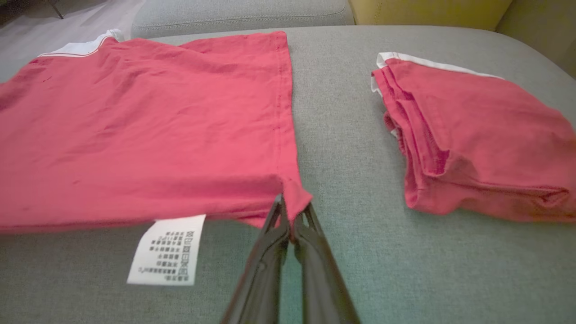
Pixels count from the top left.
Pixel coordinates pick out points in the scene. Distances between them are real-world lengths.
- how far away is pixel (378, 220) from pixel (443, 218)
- In the real scene, pixel (443, 218) and pixel (378, 220) are separated by 5.1 cm, point to point.
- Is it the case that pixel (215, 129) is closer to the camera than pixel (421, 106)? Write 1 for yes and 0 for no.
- 0
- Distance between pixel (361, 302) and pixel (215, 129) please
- As the crow flies, pixel (361, 302) to pixel (215, 129) is 18.3 cm.
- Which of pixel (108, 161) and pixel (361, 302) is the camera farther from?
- Comparing pixel (108, 161) with pixel (361, 302), the object at greater depth is pixel (108, 161).
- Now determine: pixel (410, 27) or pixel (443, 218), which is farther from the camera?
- Seen from the camera, of pixel (410, 27) and pixel (443, 218) the further one is pixel (410, 27).
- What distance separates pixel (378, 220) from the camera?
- In camera coordinates, pixel (378, 220) has a depth of 17.3 cm.
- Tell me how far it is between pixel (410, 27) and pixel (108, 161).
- As the crow flies, pixel (410, 27) to pixel (108, 161) is 46.4 cm.
